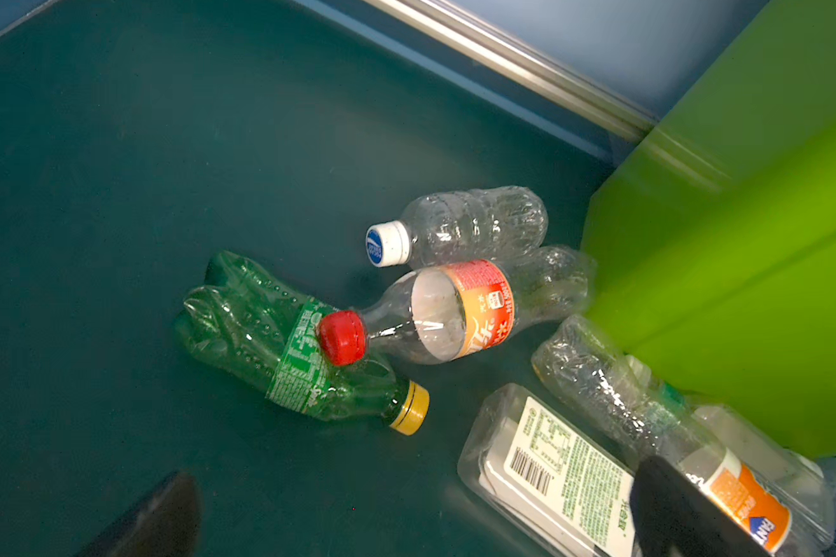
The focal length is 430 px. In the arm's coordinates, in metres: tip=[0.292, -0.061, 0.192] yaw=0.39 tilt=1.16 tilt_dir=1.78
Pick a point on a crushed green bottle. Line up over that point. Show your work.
Crushed green bottle: pixel (281, 342)
Spot straight below the gripper: (274, 531)
Offset right in the image ≈ -0.018 m
Offset up in the image ≈ 0.075 m
Image right, in the arm's axes = (cos(yaw), sin(yaw)) = (cos(0.39), sin(0.39)) = (0.925, 0.380)
Image up, in the arm's axes = (-sin(yaw), cos(yaw)) = (-0.380, 0.925)
Move = offset right * image right + offset up * image up = -0.018 * (0.925, 0.380) + 0.075 * (-0.380, 0.925) = (-0.045, 0.063) m
Goal = tip + move = (0.292, -0.061) + (-0.045, 0.063) = (0.247, 0.002) m
Distance to move = sqrt((-0.045)^2 + 0.063^2) = 0.077 m
Already lined up (within 0.02 m)? 0.077 >= 0.02, so no
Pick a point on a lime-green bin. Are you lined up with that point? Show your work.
Lime-green bin: pixel (831, 215)
Spot straight below the gripper: (274, 531)
Offset right in the image ≈ 0.234 m
Offset up in the image ≈ 0.120 m
Image right, in the arm's axes = (cos(yaw), sin(yaw)) = (cos(0.39), sin(0.39)) = (0.925, 0.380)
Image up, in the arm's axes = (-sin(yaw), cos(yaw)) = (-0.380, 0.925)
Move = offset right * image right + offset up * image up = 0.234 * (0.925, 0.380) + 0.120 * (-0.380, 0.925) = (0.171, 0.200) m
Goal = tip + move = (0.292, -0.061) + (0.171, 0.200) = (0.463, 0.139) m
Distance to move = sqrt(0.171^2 + 0.200^2) = 0.263 m
Lined up (within 0.02 m)? 0.263 >= 0.02, so no
